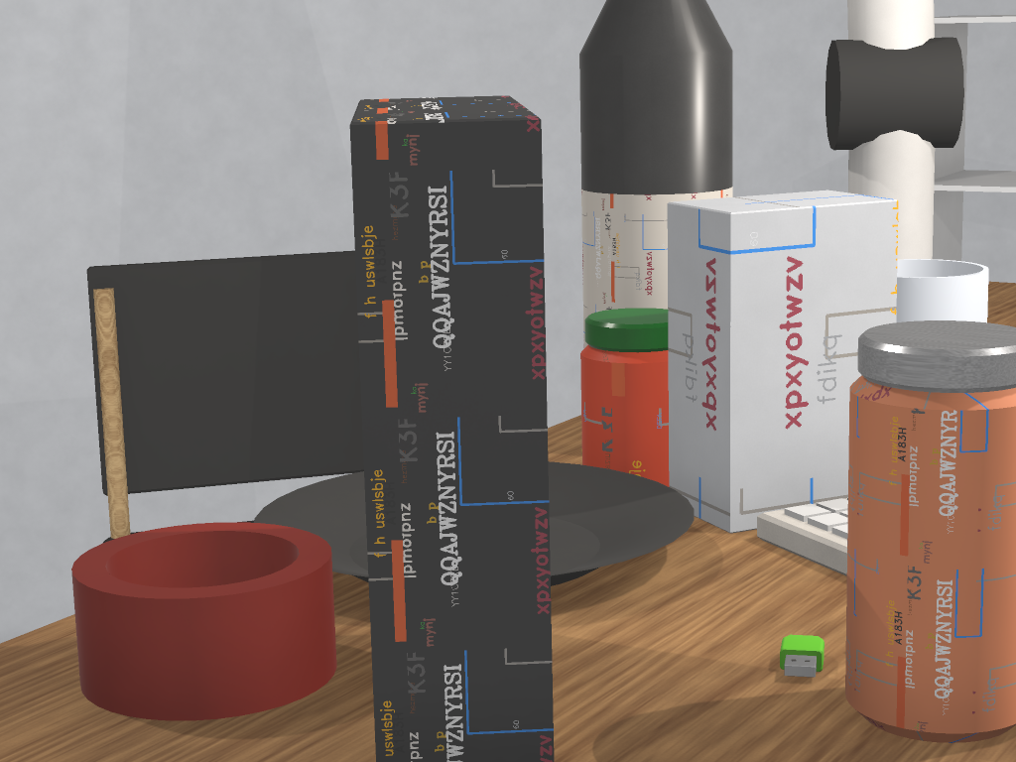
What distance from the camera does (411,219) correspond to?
57.9cm

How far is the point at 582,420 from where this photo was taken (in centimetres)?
97.9

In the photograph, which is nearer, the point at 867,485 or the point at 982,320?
the point at 867,485

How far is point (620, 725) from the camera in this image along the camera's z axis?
26.17 inches

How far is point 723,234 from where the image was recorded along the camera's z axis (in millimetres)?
877

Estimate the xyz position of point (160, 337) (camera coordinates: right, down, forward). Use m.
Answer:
(-0.493, -0.061, 2.561)

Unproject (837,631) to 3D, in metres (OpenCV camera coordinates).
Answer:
(0.138, 0.105, 0.758)

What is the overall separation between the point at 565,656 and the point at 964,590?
0.591ft

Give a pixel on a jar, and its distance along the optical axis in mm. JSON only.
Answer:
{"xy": [933, 531], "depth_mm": 622}

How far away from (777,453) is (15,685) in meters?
0.388

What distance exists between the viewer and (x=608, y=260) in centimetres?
103.3

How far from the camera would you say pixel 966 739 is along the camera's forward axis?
2.099 ft

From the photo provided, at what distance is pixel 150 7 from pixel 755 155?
4.137 feet

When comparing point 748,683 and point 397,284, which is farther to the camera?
point 748,683

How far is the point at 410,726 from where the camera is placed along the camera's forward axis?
614 millimetres

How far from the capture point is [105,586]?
686 mm

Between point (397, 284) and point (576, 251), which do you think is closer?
point (397, 284)

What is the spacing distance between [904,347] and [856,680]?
12.6 cm
